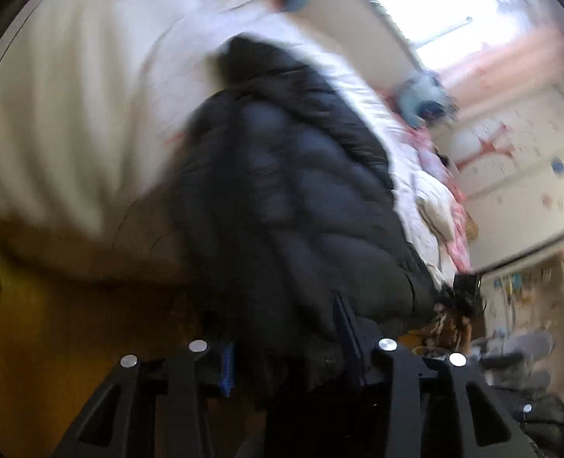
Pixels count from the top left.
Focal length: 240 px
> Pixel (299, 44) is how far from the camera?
The depth is 0.76 m.
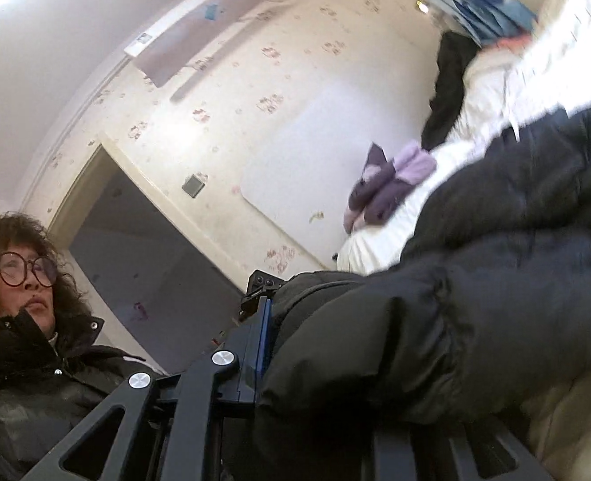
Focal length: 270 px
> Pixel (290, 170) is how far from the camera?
The depth is 1.09 m.
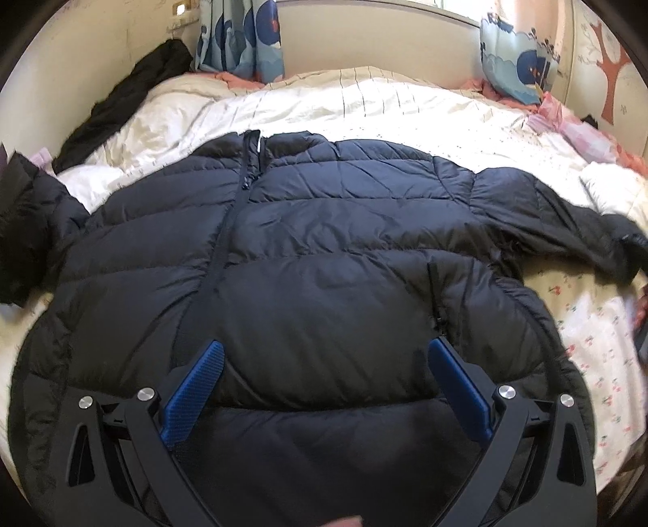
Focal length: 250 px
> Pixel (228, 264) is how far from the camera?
The depth is 0.19 m.
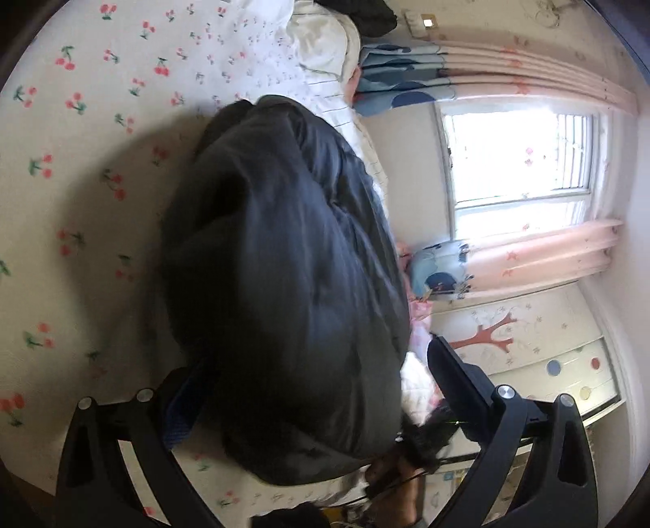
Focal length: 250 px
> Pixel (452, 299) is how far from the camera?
The depth is 1.74 m.
